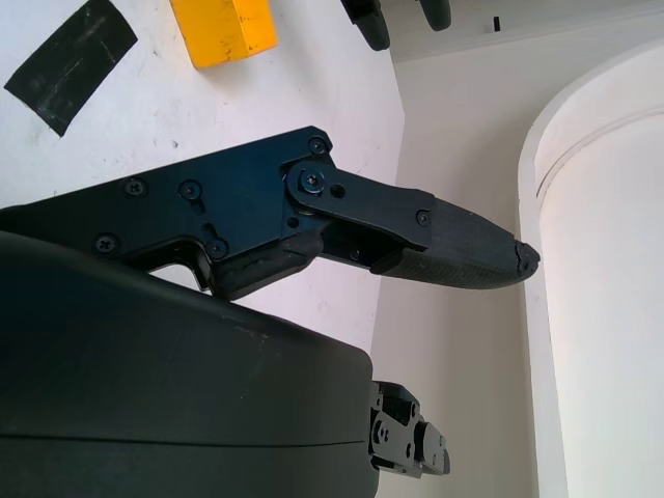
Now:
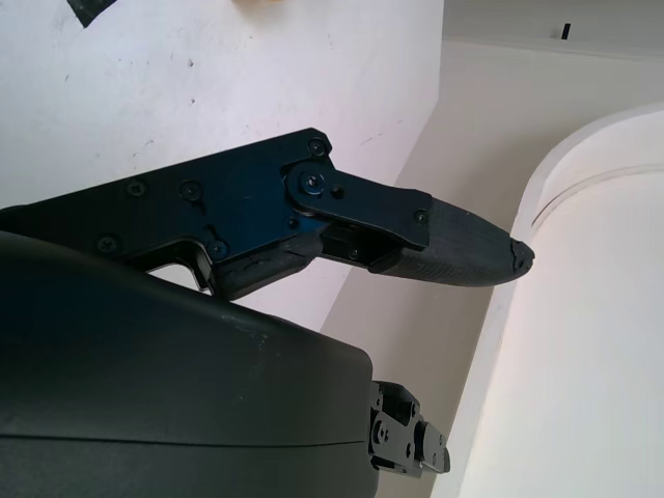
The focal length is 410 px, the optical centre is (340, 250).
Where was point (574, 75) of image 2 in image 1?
[520, 58]
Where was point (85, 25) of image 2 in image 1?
[61, 134]
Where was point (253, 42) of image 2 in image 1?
[226, 107]
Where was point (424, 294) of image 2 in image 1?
[455, 308]
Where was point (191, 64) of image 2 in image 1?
[172, 144]
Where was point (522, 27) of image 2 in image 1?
[455, 31]
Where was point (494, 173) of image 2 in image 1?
[479, 170]
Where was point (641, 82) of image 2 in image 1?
[585, 46]
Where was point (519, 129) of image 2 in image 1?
[487, 122]
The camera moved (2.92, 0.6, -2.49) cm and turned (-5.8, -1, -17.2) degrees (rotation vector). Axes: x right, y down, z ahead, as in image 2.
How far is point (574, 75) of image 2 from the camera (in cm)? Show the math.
Same point in image 1: (520, 58)
Lens distortion: small
Without the rotation = (520, 58) rotated by (5.8, 1, 17.2) degrees = (595, 71)
Parallax in x = 595 - 574 = 21 px
Pixels from centre = 595 - 340 = 255 px
Depth = (focal length × move right - pixels from centre × move ahead) / parallax = (410 × 2.92 - 255 × (-2.49)) / 21 = (1197.2 - (-634.95)) / 21 = 1832.15 / 21 = 87.2 cm
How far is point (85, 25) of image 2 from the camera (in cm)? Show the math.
Same point in image 1: (61, 134)
Lens distortion: small
Without the rotation = (61, 134) rotated by (5.8, 1, 17.2) degrees = (113, 10)
Parallax in x = 113 - 85 = 28 px
Pixels from centre = 113 - 340 = -227 px
Depth = (focal length × move right - pixels from centre × move ahead) / parallax = (410 × 2.92 - (-227) × (-2.49)) / 28 = (1197.2 - 565.23) / 28 = 631.97 / 28 = 22.6 cm
